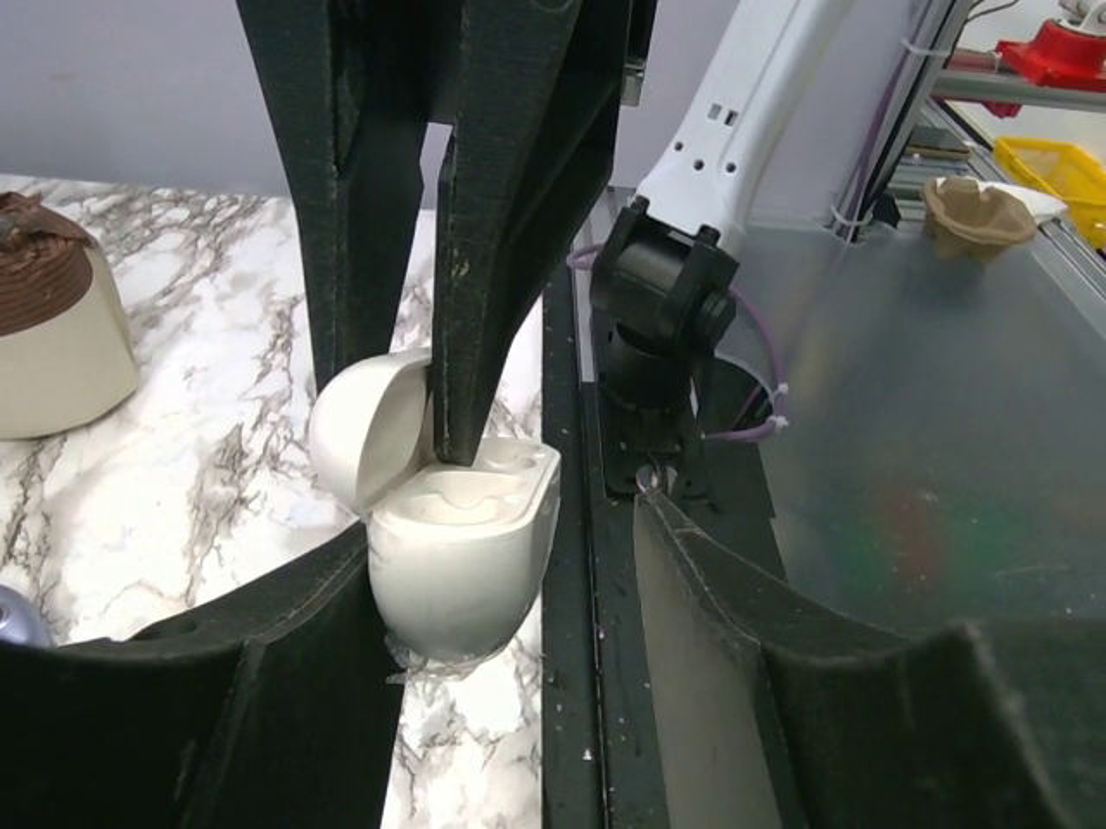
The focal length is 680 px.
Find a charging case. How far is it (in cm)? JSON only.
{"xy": [458, 536], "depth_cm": 9.0}
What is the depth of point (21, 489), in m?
0.41
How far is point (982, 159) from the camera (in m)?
0.88
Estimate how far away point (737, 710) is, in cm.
6.4
